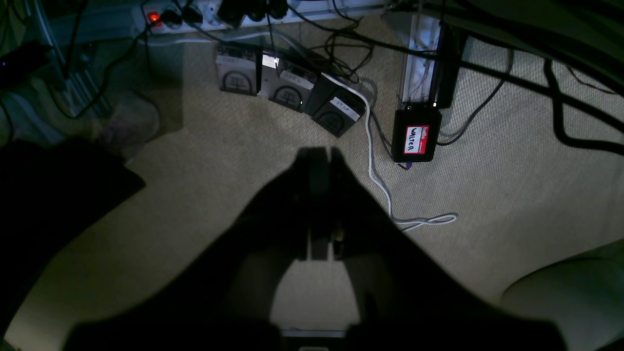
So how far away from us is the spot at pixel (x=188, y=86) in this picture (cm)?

69.1 cm

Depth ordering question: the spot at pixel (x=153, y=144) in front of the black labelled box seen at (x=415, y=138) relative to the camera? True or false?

false

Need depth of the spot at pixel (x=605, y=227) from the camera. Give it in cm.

92.5 cm

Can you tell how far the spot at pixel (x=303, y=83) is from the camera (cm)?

63.3 cm

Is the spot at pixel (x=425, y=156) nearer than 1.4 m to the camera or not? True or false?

true

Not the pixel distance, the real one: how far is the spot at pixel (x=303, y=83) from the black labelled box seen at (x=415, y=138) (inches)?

12.2 in

